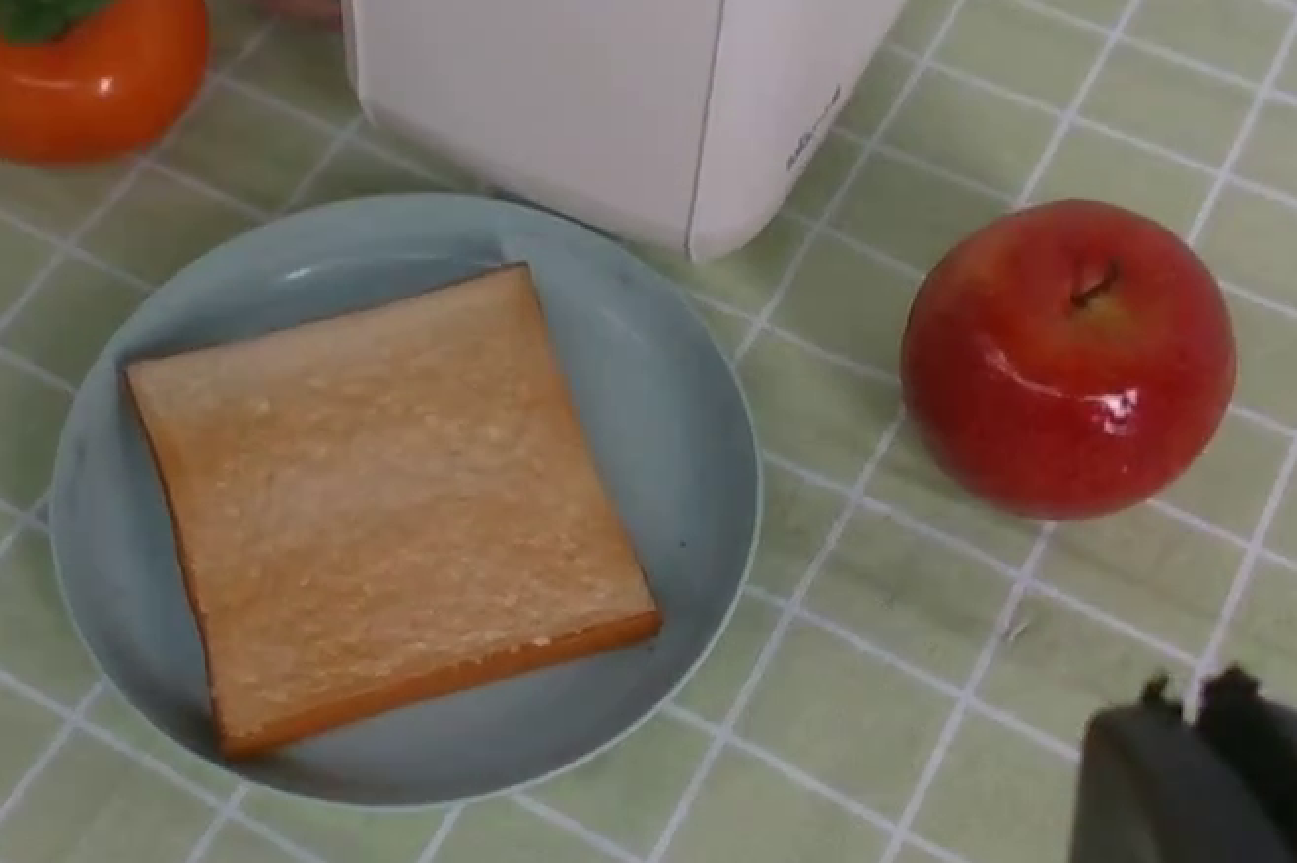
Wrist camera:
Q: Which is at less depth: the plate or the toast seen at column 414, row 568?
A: The toast.
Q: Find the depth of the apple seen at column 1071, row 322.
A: Approximately 43.2 centimeters.
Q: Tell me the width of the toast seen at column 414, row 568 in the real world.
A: Approximately 10.8 centimeters.
